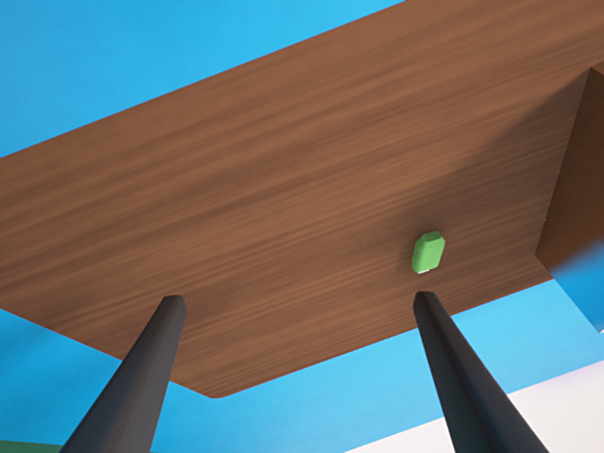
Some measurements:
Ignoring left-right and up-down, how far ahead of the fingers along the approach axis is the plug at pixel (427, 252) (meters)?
Approx. 0.063 m.
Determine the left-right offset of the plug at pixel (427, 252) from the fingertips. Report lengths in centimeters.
Right 6.9 cm.
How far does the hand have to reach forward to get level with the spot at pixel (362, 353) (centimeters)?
Approx. 11.5 cm.
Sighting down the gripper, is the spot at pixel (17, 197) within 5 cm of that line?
No.
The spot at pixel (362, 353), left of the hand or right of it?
Right.
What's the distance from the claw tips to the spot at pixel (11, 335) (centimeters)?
Approx. 14.2 cm.
